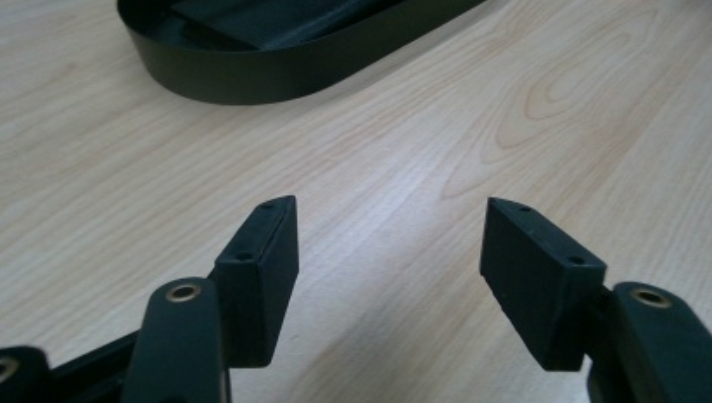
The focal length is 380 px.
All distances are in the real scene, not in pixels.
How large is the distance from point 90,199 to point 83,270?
1.43 inches

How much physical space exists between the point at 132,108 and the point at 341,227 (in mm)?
137

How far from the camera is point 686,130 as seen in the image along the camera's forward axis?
0.192 meters

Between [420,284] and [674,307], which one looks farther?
[420,284]

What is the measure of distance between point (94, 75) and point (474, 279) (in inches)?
9.35

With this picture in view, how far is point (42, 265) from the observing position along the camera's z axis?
0.142 meters

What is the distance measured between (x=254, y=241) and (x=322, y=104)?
0.459 ft

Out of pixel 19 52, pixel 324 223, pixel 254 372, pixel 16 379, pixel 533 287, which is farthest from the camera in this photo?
pixel 19 52

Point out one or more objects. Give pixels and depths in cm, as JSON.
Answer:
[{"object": "black oval tray", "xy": [249, 78], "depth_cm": 19.0}]

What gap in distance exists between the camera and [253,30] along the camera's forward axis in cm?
21.2

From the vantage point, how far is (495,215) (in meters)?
0.093

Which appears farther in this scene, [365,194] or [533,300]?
[365,194]

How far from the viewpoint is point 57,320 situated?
12.9 centimetres

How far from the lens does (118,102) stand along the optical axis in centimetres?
20.3

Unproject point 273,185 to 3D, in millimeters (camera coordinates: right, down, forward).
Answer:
(-37, -7, 168)

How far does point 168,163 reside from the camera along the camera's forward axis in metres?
0.176

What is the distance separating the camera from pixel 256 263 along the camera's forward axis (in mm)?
70

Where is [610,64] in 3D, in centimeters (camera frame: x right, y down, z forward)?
(15.7, -8.4, 23.0)
